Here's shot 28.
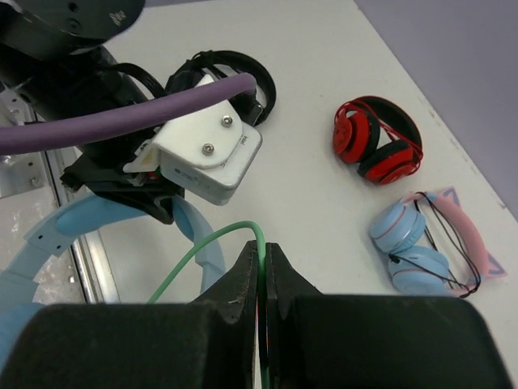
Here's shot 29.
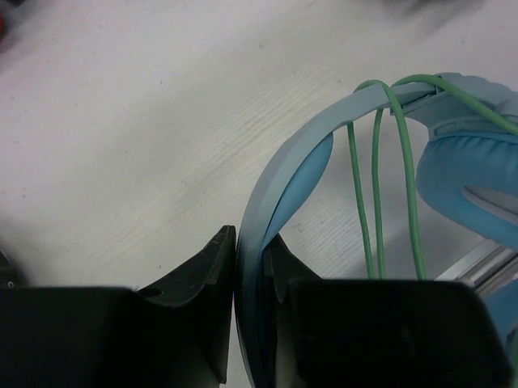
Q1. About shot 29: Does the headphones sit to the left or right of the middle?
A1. right

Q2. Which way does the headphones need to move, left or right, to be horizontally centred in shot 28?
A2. left

